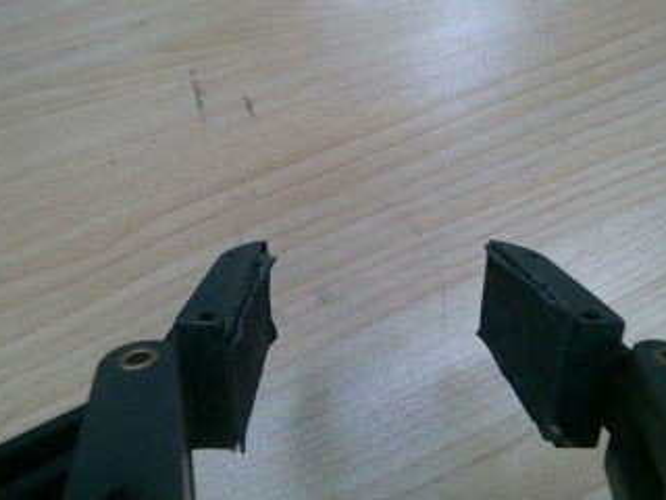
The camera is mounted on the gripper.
estimated 3D distance, pixel (130, 126) to pixel (431, 286) - 15.3 centimeters.
estimated 3D distance, pixel (317, 178) to pixel (654, 286) - 12.0 centimeters.
estimated 3D distance, pixel (637, 365) to pixel (277, 240) - 12.1 centimeters.
pixel (411, 388) distance from viewpoint - 13.4 centimeters.
